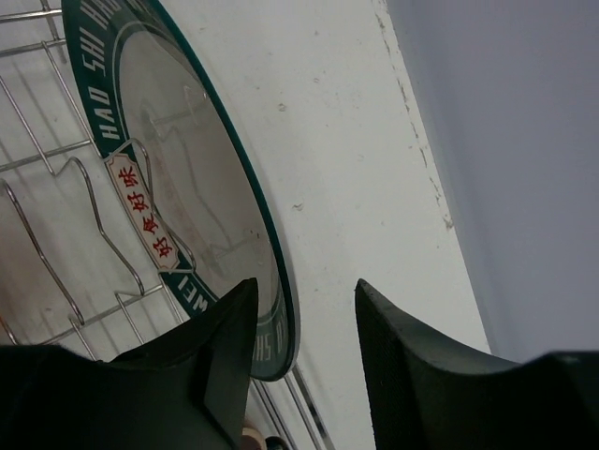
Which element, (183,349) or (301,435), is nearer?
(183,349)

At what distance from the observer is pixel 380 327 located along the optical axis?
0.299 feet

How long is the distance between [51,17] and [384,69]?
11.28 inches

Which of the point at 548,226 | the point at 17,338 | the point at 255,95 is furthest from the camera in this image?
the point at 548,226

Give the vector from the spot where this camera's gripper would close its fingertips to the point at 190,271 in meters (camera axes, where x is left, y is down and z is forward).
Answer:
(0.075, 0.009, 0.093)

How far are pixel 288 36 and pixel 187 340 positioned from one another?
31.7 cm

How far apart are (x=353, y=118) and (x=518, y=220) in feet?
0.697

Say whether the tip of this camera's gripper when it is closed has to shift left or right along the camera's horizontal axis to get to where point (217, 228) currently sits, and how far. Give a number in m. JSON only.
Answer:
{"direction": "left", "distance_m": 0.043}

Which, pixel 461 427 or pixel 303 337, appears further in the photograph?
pixel 303 337

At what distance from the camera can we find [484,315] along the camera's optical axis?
0.472m

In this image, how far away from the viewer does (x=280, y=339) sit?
0.151 metres

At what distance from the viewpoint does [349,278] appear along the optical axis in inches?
14.50

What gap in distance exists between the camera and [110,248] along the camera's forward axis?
10.45 inches

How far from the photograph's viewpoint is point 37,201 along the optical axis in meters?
0.244

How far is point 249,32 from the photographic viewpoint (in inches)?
12.24

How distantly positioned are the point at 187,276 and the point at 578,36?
0.348m

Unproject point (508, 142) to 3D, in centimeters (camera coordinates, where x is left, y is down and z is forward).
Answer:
(-20.4, -9.0, 36.9)

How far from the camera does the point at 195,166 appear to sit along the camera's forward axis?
17.3cm

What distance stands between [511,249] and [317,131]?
0.264 m

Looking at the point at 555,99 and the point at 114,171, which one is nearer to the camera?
the point at 114,171

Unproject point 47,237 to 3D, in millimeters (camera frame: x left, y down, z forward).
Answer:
(176, 5, 247)

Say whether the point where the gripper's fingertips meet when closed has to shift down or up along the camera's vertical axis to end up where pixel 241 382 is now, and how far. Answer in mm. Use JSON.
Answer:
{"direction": "down", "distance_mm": 27}

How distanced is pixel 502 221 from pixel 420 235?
0.095 m

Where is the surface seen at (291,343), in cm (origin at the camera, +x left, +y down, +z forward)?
(0.6, 4.3, 14.1)

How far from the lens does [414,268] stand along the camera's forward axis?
0.408 meters

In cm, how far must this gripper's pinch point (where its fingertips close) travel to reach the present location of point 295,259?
19.0

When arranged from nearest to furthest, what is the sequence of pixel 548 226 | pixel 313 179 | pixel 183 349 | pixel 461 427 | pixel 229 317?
pixel 461 427
pixel 183 349
pixel 229 317
pixel 313 179
pixel 548 226
